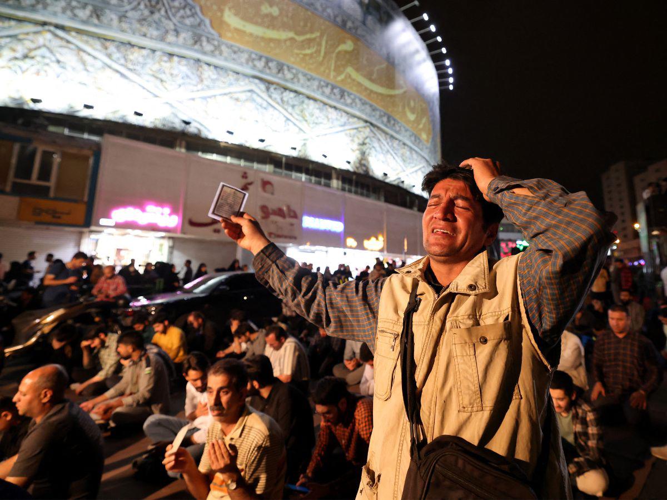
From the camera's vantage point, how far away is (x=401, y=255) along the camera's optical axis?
25.6 meters

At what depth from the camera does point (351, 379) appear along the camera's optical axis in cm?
668

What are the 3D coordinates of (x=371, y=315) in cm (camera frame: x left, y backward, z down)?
(-17, -150, 30)

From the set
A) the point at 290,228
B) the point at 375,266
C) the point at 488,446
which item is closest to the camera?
the point at 488,446

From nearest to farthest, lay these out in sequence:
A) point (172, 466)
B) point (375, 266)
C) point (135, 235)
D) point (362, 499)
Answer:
point (362, 499), point (172, 466), point (375, 266), point (135, 235)

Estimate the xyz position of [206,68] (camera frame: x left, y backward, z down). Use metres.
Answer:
(6.84, -18.03, -9.81)

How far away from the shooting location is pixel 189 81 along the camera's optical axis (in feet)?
57.3

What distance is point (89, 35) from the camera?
1561 cm

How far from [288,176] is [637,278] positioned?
17.5 m

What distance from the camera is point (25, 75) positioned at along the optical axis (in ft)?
47.2

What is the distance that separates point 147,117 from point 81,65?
325 centimetres

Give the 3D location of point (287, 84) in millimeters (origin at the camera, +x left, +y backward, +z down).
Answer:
(2843, -20750, -10285)

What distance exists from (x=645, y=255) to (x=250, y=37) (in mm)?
24467

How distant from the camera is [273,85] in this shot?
20328 millimetres

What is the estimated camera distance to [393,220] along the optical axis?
25031 mm

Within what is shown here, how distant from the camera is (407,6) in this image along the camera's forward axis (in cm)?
3025

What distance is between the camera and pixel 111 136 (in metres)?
13.6

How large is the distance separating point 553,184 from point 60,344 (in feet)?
27.1

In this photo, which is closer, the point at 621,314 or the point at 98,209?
the point at 621,314

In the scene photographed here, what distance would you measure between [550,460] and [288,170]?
20.6 m

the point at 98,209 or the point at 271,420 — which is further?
the point at 98,209

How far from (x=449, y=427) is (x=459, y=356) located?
0.23m
